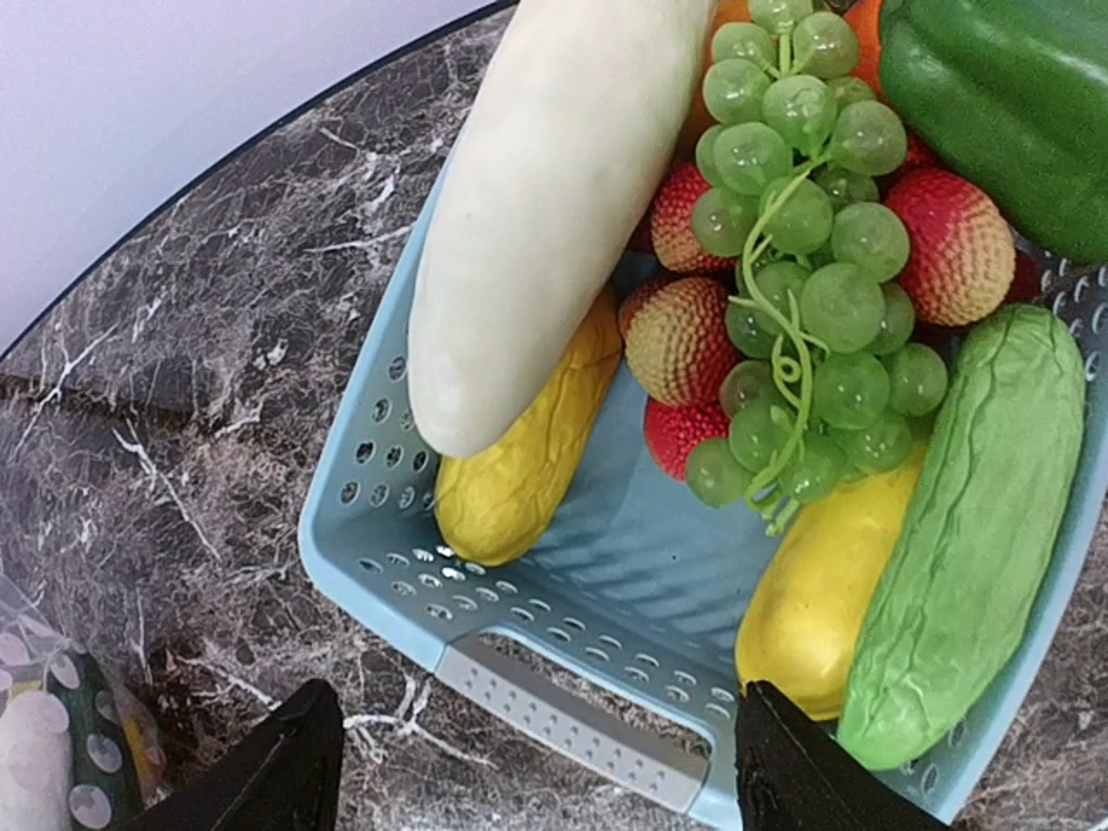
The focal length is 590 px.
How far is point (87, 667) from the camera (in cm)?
27.8
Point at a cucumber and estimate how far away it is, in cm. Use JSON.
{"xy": [947, 613], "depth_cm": 10.5}
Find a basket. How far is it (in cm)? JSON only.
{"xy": [632, 592], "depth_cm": 21.7}
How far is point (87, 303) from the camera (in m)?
0.427
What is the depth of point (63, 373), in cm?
43.0
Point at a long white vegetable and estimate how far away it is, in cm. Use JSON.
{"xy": [563, 151], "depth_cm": 13.8}
